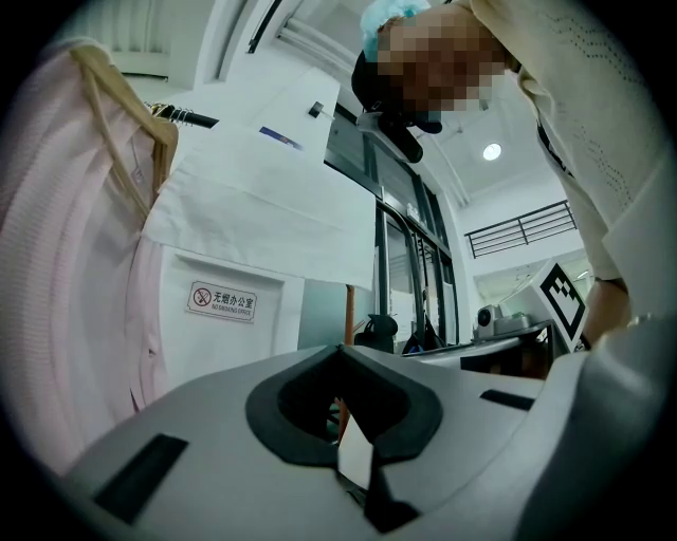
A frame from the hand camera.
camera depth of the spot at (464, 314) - 2.87 m
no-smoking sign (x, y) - (223, 301)
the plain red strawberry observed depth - no plain red strawberry visible
